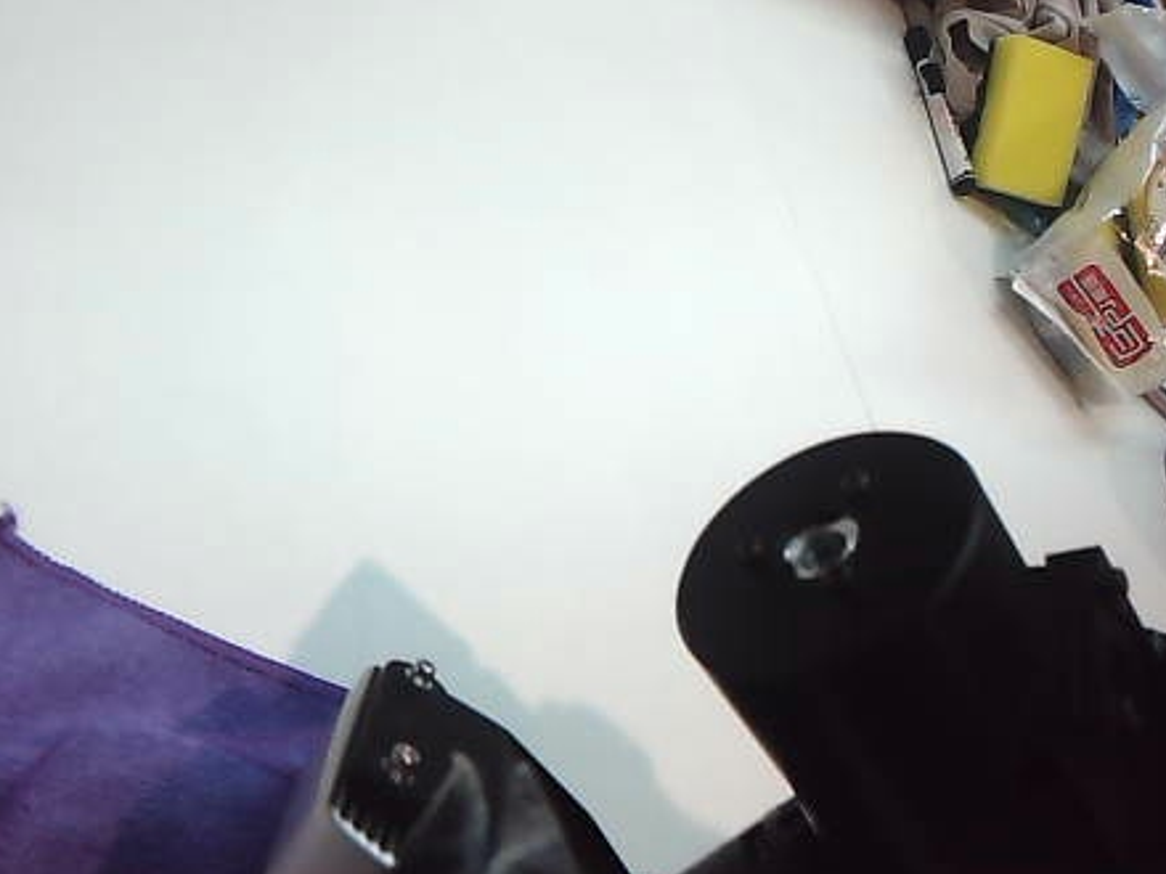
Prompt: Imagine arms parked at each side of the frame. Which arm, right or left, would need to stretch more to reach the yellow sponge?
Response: left

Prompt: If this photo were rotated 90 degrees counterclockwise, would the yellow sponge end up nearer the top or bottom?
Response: top

